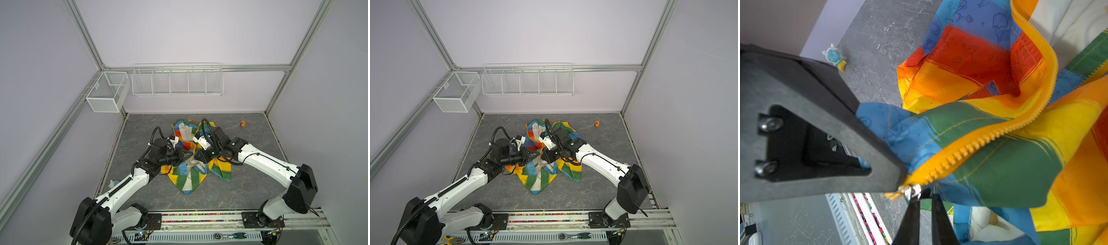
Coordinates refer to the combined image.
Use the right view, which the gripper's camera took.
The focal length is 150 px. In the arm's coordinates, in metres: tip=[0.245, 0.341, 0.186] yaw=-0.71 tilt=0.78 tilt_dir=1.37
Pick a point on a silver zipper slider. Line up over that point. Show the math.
Silver zipper slider: at (912, 192)
Going straight down, the gripper lands at: (967, 170)
Gap right in the image ~ 0.004 m
Gap up in the image ~ 0.012 m, ignoring height (the point only appears below the landing spot because of the viewpoint)
Image right, in the arm's axes = (cos(yaw), sin(yaw)) = (cos(-0.71), sin(-0.71)) = (0.758, -0.652)
Image up, in the arm's axes = (-sin(yaw), cos(yaw)) = (0.652, 0.758)
Move = gap right * image right + gap up * image up = 0.004 * (0.758, -0.652) + 0.012 * (0.652, 0.758) = (0.011, 0.006) m
Goal = tip + move = (0.245, 0.341) + (0.011, 0.006) = (0.256, 0.347) m
Length of the move = sqrt(0.011**2 + 0.006**2) = 0.013 m
Lined up before the move (within 0.02 m)? 0.013 < 0.02, so yes
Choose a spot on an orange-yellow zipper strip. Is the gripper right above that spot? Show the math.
Orange-yellow zipper strip: at (985, 138)
Going straight down, the gripper lands at: (967, 170)
Gap right in the image ~ 0.041 m
Gap up in the image ~ 0.037 m
Image right, in the arm's axes = (cos(yaw), sin(yaw)) = (cos(-0.71), sin(-0.71)) = (0.758, -0.652)
Image up, in the arm's axes = (-sin(yaw), cos(yaw)) = (0.652, 0.758)
Move = gap right * image right + gap up * image up = 0.041 * (0.758, -0.652) + 0.037 * (0.652, 0.758) = (0.055, 0.001) m
Goal = tip + move = (0.245, 0.341) + (0.055, 0.001) = (0.300, 0.342) m
Length of the move = sqrt(0.055**2 + 0.001**2) = 0.055 m
Lined up (within 0.02 m)? 0.055 >= 0.02, so no
